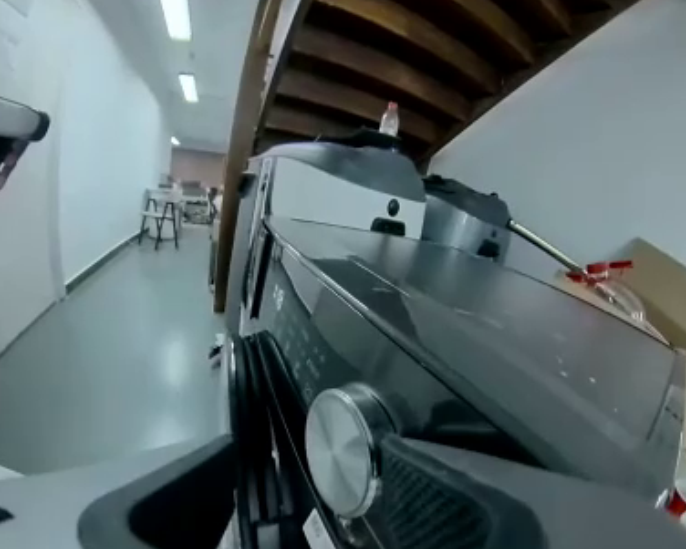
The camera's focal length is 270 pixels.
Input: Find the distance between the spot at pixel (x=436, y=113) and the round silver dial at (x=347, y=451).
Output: 75.8 in
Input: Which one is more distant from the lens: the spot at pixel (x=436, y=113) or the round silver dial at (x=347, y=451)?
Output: the spot at pixel (x=436, y=113)
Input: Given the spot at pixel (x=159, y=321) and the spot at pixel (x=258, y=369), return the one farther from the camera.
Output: the spot at pixel (x=159, y=321)
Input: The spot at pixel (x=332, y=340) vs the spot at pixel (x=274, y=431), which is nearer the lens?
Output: the spot at pixel (x=332, y=340)
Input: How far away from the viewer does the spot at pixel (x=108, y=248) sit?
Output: 87.8 in
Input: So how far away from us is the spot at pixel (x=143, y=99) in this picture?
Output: 97.5 in
